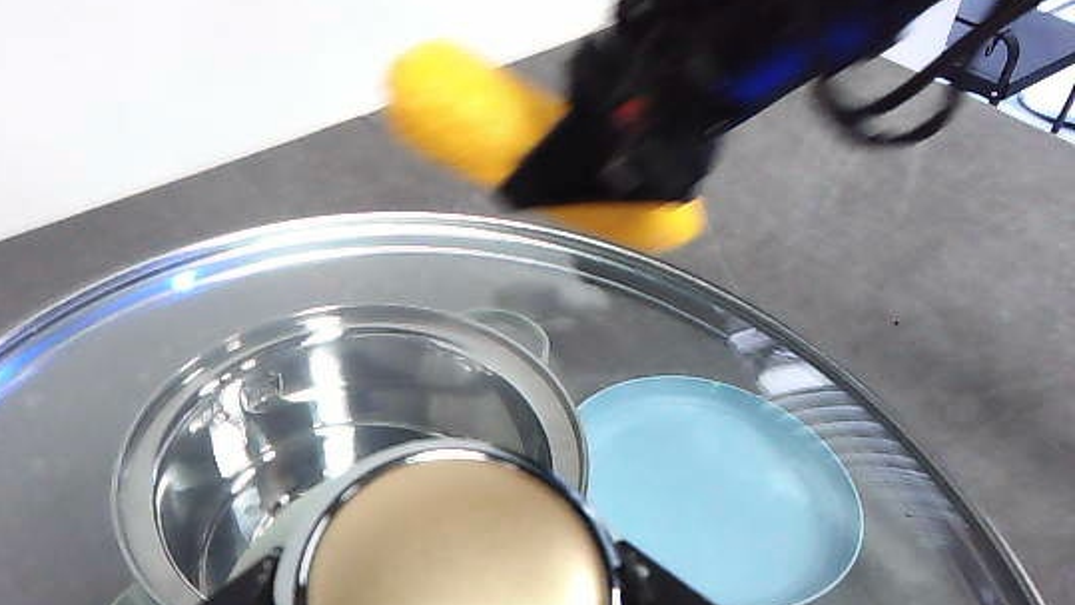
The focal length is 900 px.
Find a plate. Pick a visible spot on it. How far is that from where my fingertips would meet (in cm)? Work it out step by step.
Where the fingertips would meet: pixel (450, 573), depth ~ 13.3 cm
Plate: pixel (716, 490), depth ~ 60.4 cm
Forward = object depth - fingertip depth = 60.4 - 13.3 = 47.1 cm
Right of the fingertips ~ 17.7 cm
Down from the fingertips ~ 4.0 cm
Distance = sqrt(forward**2 + right**2 + down**2) = sqrt(47.1**2 + 17.7**2 + 4.0**2) = 50.5 cm
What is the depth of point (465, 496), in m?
0.113
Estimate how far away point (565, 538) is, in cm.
11.0
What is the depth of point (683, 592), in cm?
11.2
